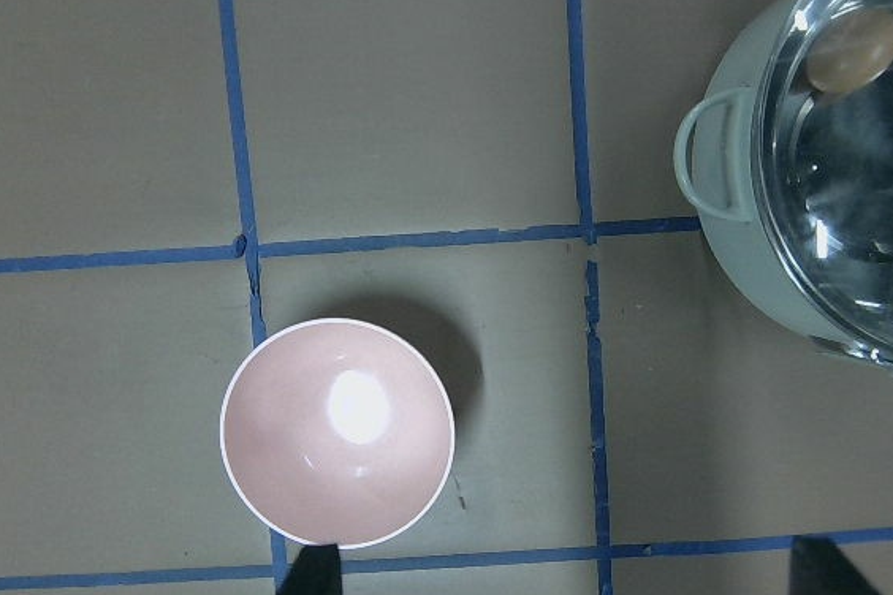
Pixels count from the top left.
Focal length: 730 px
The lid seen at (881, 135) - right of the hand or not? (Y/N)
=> Y.
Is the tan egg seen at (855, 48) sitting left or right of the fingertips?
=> right
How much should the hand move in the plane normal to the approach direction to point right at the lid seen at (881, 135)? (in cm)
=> The sideways and vertical offset from the gripper's axis to the lid seen at (881, 135) is 22.8 centimeters right and 12.5 centimeters up.
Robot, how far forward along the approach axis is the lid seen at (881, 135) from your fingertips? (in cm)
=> Around 32.9 centimeters forward.
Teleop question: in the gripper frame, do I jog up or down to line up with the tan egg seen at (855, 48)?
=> For pointing at the tan egg seen at (855, 48), the required vertical shift in the tool frame is up.
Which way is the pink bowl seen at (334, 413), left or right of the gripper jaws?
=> Easy: left.
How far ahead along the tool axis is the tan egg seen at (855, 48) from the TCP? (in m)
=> Around 0.294 meters forward.
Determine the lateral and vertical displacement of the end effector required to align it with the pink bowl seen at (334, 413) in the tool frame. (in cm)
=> It's 13.6 centimeters left and 6.8 centimeters down in the gripper's frame.
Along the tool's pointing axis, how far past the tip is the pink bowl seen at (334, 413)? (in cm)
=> Around 36.1 centimeters forward.
